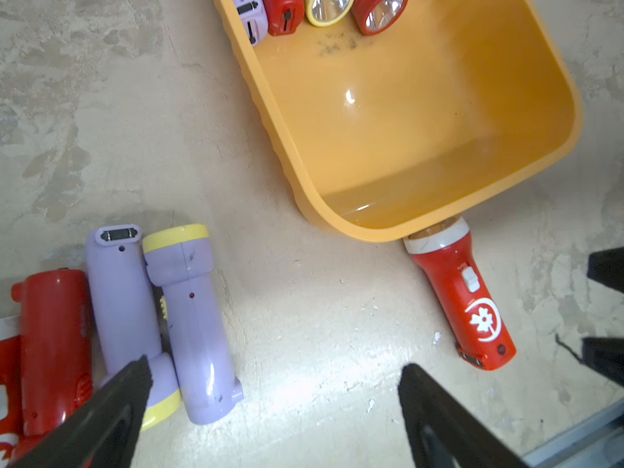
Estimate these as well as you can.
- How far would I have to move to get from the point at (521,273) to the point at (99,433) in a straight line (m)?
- Roughly 0.340 m.
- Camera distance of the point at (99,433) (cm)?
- That's 6.6 cm.
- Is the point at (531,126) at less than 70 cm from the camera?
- yes
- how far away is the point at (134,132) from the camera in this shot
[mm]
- Maybe 213 mm.
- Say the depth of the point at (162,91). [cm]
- Depth: 22.3 cm.
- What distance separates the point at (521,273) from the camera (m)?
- 0.295 m or so.
